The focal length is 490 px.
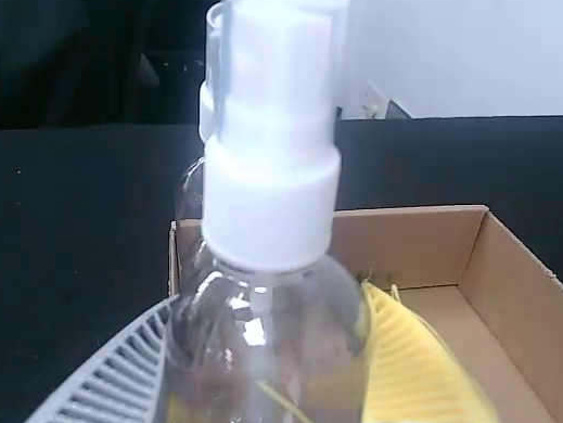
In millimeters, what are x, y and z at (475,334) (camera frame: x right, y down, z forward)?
(95, 60, 246)

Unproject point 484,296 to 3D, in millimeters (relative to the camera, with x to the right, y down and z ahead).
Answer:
(101, 42, 249)

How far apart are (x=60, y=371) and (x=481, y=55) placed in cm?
111.5

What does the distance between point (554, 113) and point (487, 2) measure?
30.9 cm

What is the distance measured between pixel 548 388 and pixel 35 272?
0.252m

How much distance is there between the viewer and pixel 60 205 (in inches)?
12.13

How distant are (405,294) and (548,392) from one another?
0.077 m

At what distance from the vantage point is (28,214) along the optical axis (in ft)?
0.976

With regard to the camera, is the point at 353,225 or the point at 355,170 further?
the point at 355,170

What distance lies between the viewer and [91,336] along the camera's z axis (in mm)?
230

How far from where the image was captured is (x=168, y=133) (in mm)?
402

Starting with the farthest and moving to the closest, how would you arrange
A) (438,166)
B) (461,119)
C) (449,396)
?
(461,119), (438,166), (449,396)

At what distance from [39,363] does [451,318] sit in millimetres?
196

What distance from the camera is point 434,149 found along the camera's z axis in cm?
42.7

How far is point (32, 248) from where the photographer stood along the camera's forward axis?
0.273 m

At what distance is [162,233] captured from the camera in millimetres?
296

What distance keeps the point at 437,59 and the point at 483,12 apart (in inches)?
6.81

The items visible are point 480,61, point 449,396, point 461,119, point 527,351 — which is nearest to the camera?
point 449,396

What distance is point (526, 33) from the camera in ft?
3.212

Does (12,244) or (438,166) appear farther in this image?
(438,166)

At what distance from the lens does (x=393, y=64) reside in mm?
1417

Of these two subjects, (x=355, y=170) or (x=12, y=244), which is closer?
(x=12, y=244)

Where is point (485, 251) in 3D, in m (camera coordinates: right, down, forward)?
(0.100, 0.019, 0.245)
